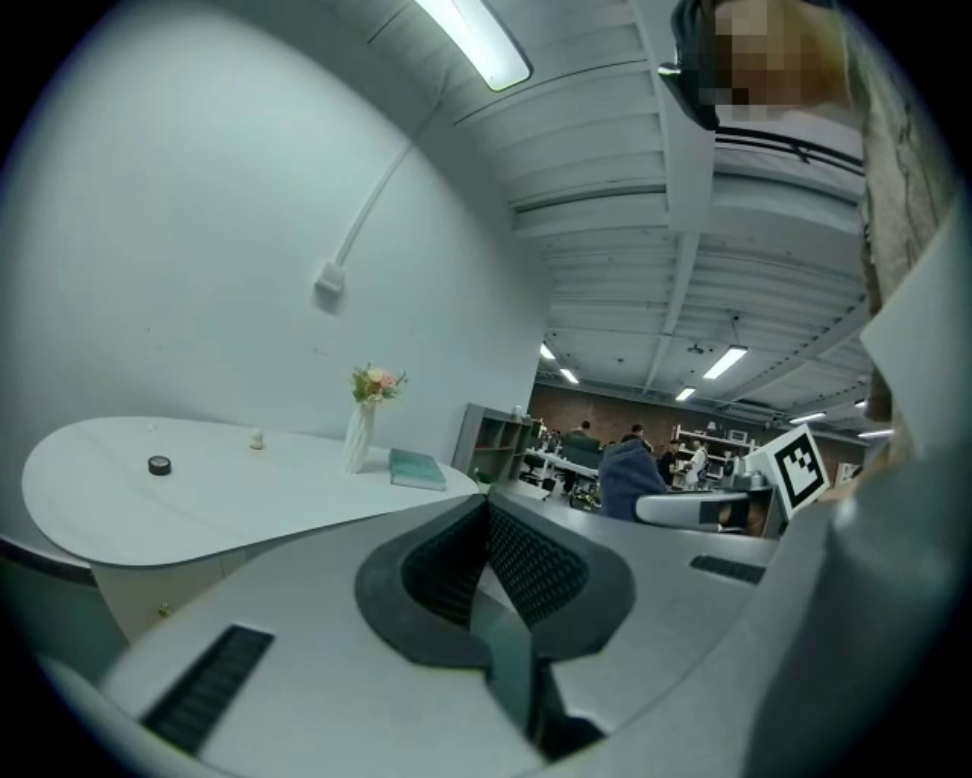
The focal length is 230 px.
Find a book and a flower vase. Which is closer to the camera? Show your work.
Book: at (415, 468), depth ≈ 68.0 cm
Flower vase: at (362, 414), depth ≈ 55.7 cm
Depths: 55.7 < 68.0
Closer to the camera: flower vase
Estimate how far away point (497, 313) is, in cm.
154.1
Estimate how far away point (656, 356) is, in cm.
321.8
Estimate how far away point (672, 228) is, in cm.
101.7
